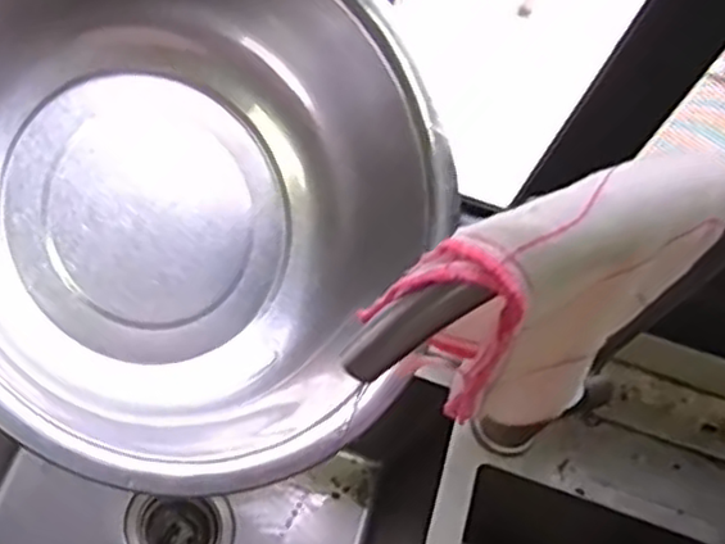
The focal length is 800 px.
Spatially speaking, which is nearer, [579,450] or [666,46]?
[666,46]

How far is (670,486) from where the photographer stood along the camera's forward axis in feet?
2.39

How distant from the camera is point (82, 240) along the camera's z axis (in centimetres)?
52.1

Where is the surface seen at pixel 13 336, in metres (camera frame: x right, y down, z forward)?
(-0.210, 0.038, 0.450)

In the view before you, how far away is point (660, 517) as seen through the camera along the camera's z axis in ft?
2.33

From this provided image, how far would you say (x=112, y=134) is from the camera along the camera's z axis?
54.8cm

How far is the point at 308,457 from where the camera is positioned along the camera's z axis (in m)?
0.48

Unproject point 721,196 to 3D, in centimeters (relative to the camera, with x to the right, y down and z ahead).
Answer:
(13.7, -2.7, 35.6)

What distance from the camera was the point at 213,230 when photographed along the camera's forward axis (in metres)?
0.57

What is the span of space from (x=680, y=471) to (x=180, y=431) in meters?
0.46

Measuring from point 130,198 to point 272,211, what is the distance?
0.11 m

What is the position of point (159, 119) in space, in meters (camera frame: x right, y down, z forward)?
(-0.145, -0.108, 0.562)

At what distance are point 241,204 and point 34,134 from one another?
0.16 m

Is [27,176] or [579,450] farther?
[579,450]

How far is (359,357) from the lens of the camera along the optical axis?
1.263 ft

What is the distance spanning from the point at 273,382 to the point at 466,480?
0.22 m

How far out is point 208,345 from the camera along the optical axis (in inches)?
21.95

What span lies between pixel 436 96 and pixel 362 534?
0.46 m

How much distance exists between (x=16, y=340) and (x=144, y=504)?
394mm

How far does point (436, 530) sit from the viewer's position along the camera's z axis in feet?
2.11
